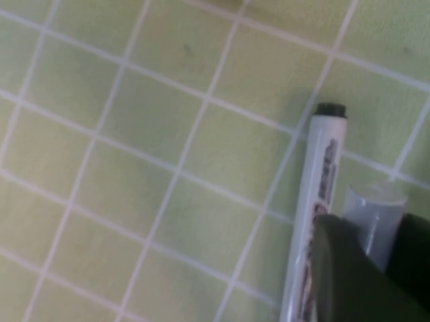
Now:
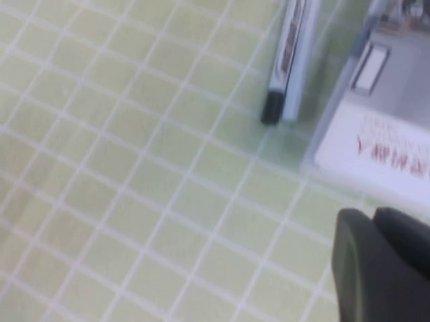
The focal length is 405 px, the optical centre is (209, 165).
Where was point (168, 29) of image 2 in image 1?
[88, 200]
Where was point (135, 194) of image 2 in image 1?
out of view
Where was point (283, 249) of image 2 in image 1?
out of view
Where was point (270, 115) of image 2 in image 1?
out of view
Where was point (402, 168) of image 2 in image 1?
out of view
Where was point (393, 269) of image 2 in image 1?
on the gripper
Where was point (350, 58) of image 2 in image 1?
out of view
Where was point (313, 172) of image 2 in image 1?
out of view
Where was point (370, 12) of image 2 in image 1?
out of view
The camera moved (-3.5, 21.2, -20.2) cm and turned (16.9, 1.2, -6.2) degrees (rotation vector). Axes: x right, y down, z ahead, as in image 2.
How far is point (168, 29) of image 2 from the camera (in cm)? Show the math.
Match in image 1: (88, 200)
Lens distortion: small
Corrected for the turn = (88, 200) rotated by (-16.9, -1.2, 6.2) degrees = (60, 312)
Shift in y = 312 - 29 = 283 px
Pixels from centre = 312 - 165 = 147 px
Depth = (focal length × move down - pixels from centre × move ahead) / shift = (405 × 21.2 - 147 × (-20.2)) / 283 = (8586 - (-2969.4)) / 283 = 11555.4 / 283 = 40.8 cm
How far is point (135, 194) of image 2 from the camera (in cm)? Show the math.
Match in image 1: out of view, so can't triangulate
Estimated depth ≈ 36.9 cm
